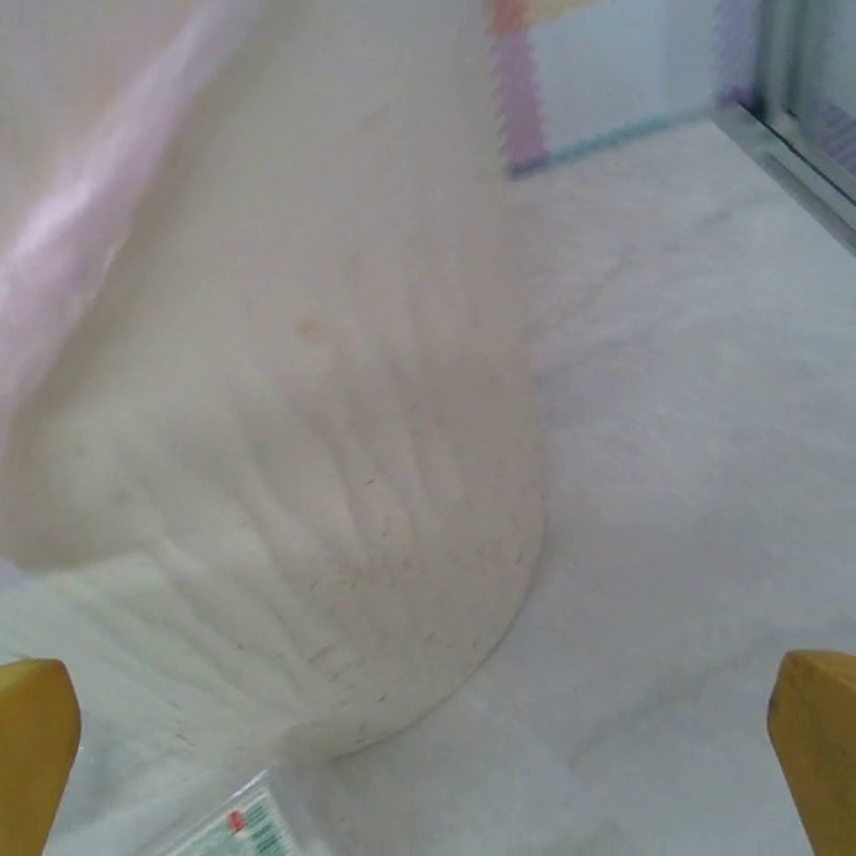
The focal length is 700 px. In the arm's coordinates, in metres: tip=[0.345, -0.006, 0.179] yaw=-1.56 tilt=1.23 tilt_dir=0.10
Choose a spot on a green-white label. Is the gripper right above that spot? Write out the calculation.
Green-white label: at (246, 828)
Where the gripper would land: below the image
Error right in the image ≈ -0.078 m
Error up in the image ≈ 0.015 m
Image right, in the arm's axes = (cos(yaw), sin(yaw)) = (cos(-1.56), sin(-1.56)) = (0.011, -1.000)
Image up, in the arm's axes = (-sin(yaw), cos(yaw)) = (1.000, 0.011)
Move = error right × image right + error up × image up = -0.078 × (0.011, -1.000) + 0.015 × (1.000, 0.011) = (0.014, 0.078) m
New position = tip + move = (0.345, -0.006) + (0.014, 0.078) = (0.359, 0.072) m
Length of the move = √(0.014² + 0.078²) = 0.079 m
Lined up (within 0.02 m)? 0.079 ≥ 0.02, so no
